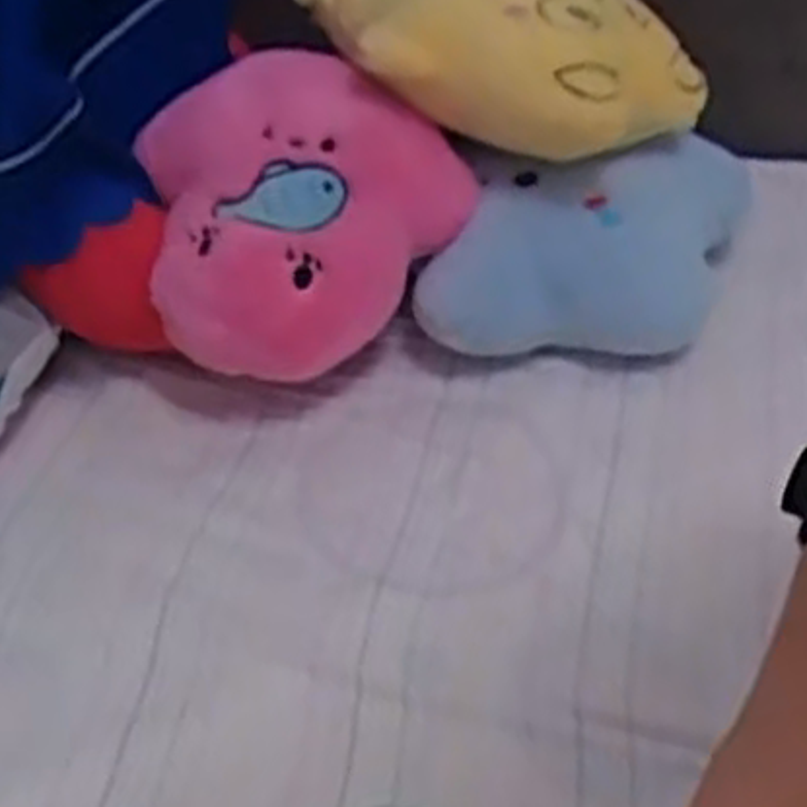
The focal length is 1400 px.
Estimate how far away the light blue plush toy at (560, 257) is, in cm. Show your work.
Edge pixels: (413, 287), (716, 285)
Actual size ≈ 17.0 cm
Apparent size = √((716 - 413)² + (287 - 285)²) = 303 px
Depth = focal length · actual size / apparent size = 1400 · 17.0 / 303 = 78.5 cm
